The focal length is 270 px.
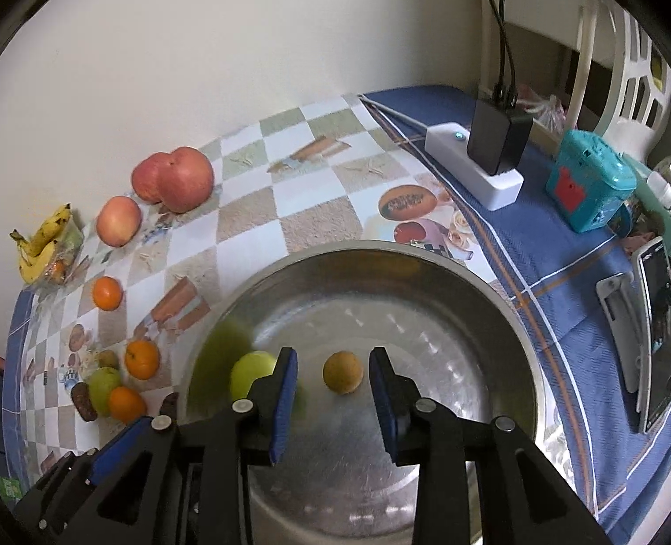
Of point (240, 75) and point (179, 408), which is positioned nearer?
point (179, 408)

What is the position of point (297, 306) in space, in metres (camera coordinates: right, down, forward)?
(-0.028, 0.026, 0.201)

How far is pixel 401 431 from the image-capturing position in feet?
0.23

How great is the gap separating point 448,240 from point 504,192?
81 millimetres

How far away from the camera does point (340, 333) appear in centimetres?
19.2

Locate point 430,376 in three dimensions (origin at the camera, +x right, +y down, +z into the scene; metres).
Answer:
(0.065, 0.069, 0.166)

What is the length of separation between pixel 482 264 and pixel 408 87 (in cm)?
37.7

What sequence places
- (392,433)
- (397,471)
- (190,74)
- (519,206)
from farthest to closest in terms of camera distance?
(190,74)
(519,206)
(397,471)
(392,433)

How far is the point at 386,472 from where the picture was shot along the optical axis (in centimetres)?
13.8

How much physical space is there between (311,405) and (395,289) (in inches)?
3.98

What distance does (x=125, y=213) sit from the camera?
0.919 feet

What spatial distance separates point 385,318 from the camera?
190mm

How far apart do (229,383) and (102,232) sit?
0.963ft

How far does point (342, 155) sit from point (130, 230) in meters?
0.30

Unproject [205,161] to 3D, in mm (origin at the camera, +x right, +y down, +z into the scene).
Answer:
(-155, -135, 279)

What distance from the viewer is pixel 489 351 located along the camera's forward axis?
154mm

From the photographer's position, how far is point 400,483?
0.432 ft

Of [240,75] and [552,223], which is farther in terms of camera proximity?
[240,75]

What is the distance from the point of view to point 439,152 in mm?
260

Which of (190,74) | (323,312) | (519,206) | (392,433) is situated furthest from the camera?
(190,74)

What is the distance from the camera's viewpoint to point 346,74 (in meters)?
0.36

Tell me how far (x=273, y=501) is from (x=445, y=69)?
63.7cm

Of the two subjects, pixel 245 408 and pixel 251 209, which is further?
pixel 251 209
